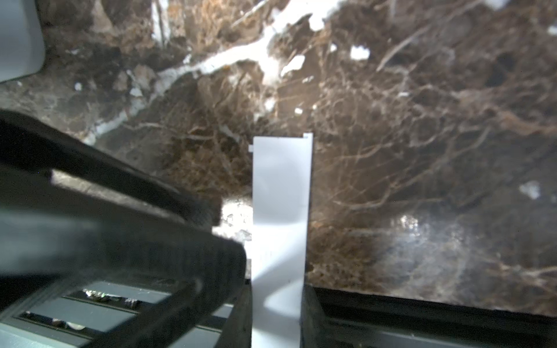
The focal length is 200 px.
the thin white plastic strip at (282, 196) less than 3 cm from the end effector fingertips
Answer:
No
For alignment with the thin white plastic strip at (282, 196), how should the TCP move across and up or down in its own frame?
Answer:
Right: 0.2 cm and up: 4.3 cm
